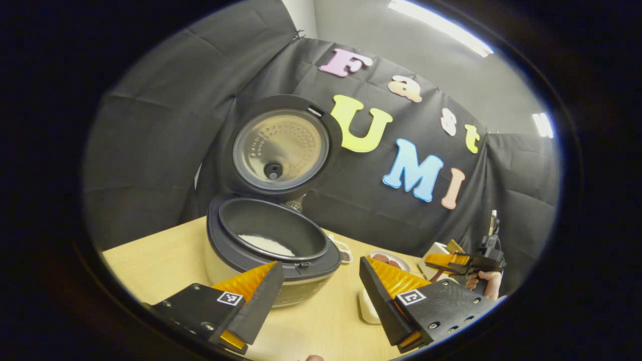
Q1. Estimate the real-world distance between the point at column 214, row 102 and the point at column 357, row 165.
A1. The 3D distance between the point at column 214, row 102 and the point at column 357, row 165 comes to 85.7 cm.

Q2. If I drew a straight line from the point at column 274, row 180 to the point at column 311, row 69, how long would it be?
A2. The direct distance between the point at column 274, row 180 and the point at column 311, row 69 works out to 91.9 cm.

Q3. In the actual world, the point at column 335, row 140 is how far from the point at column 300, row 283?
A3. The distance of the point at column 335, row 140 from the point at column 300, row 283 is about 33.5 cm.

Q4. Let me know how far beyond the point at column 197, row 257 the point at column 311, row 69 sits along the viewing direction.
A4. The distance from the camera to the point at column 311, row 69 minus the distance to the point at column 197, row 257 comes out to 53.7 cm.

